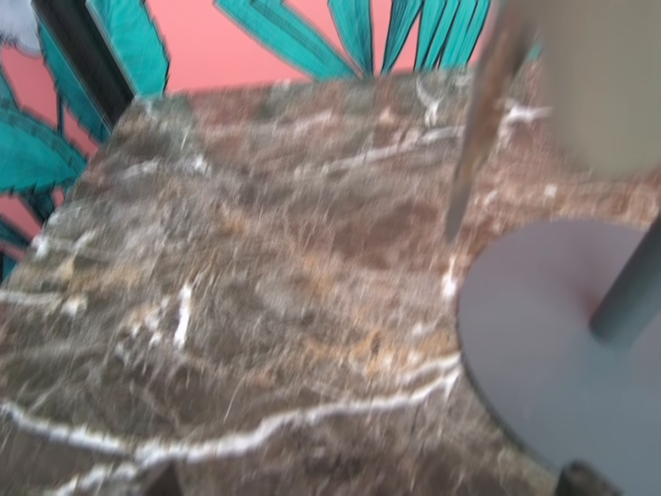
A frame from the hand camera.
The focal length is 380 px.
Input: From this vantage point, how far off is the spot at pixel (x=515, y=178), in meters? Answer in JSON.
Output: {"estimate_m": 0.250}
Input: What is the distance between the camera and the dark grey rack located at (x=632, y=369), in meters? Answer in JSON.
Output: {"estimate_m": 0.155}
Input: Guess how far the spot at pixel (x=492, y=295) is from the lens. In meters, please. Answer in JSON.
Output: {"estimate_m": 0.190}
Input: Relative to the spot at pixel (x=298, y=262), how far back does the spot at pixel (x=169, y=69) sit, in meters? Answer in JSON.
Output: {"estimate_m": 0.194}
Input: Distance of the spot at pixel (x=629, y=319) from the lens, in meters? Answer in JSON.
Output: {"estimate_m": 0.152}
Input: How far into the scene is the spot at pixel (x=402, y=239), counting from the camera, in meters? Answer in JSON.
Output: {"estimate_m": 0.231}
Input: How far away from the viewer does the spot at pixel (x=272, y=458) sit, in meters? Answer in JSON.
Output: {"estimate_m": 0.164}
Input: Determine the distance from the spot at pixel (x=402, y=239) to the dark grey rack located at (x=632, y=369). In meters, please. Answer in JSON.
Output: {"estimate_m": 0.128}
